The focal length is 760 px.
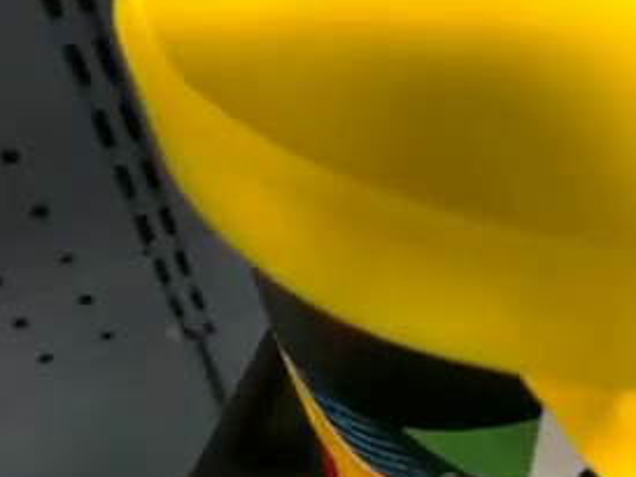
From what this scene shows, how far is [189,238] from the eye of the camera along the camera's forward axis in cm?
34.2

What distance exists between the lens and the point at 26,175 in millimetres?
312

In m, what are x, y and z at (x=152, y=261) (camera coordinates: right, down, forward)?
(-0.071, 0.011, 0.351)

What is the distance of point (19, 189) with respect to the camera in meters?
0.314

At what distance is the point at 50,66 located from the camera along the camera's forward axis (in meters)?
0.288

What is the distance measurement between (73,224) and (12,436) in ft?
0.304

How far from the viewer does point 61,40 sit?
11.14 inches

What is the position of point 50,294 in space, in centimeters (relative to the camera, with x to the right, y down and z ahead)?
(-11.2, 2.5, 34.6)

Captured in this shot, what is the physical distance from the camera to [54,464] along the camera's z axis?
0.325 m

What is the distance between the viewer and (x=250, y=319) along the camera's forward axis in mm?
360

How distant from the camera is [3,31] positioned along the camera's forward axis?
0.905 feet

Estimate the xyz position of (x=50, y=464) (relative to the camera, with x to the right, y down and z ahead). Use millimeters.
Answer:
(-107, 93, 326)

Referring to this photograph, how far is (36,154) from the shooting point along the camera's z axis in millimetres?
308
